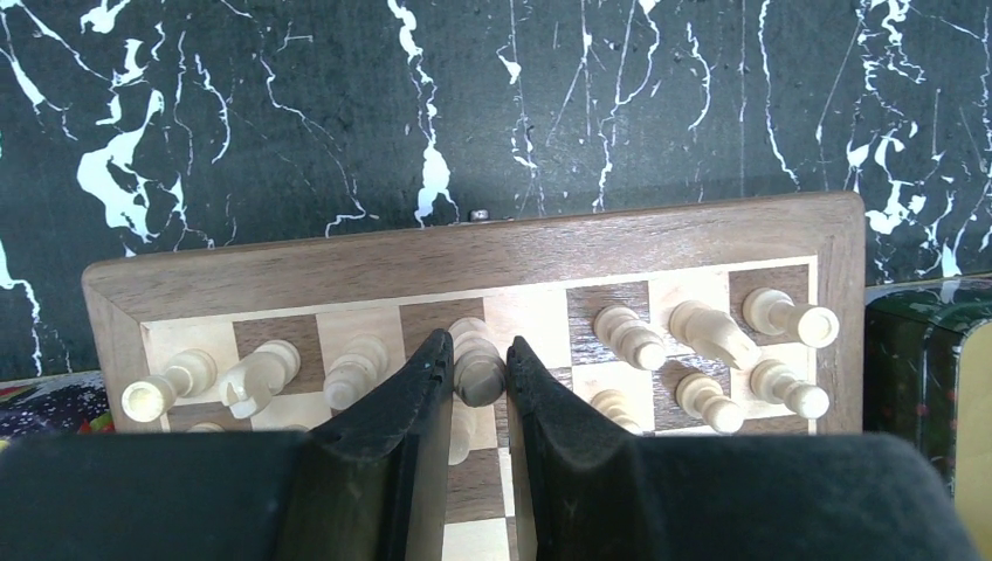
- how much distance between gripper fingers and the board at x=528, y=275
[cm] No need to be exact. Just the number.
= 4
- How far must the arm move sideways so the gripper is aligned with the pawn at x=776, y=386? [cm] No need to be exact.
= 11 right
